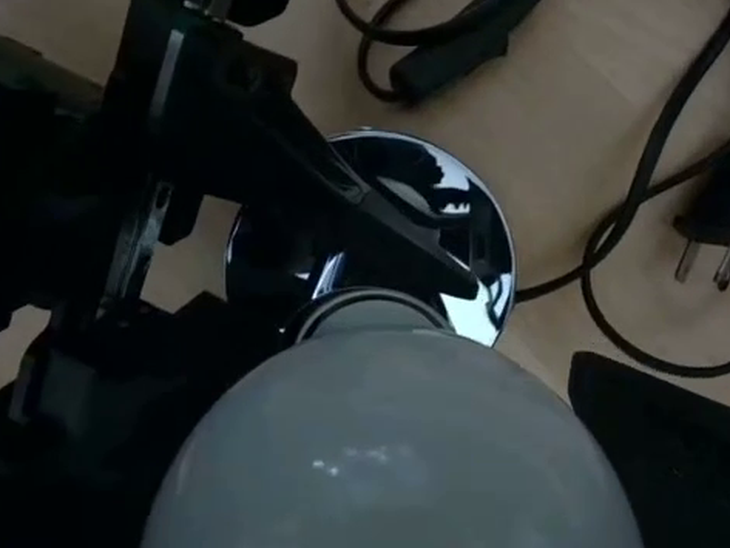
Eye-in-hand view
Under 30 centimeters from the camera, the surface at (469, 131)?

Yes.

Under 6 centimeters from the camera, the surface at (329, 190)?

No.

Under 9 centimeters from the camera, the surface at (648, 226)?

No.

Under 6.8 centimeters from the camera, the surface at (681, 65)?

No.

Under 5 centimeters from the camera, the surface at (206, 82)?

No.

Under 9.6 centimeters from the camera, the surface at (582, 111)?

No.

